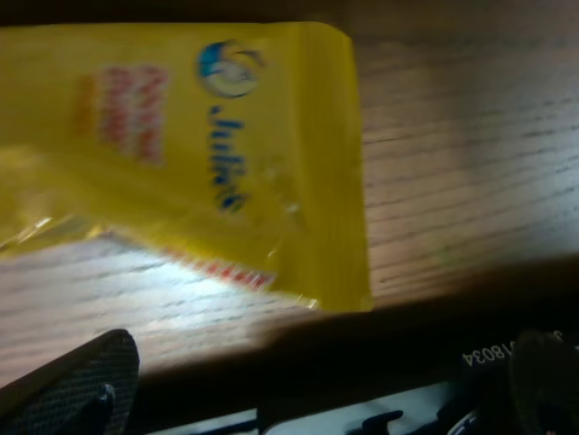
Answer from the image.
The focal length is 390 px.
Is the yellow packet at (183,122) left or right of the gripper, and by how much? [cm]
2.4 cm left
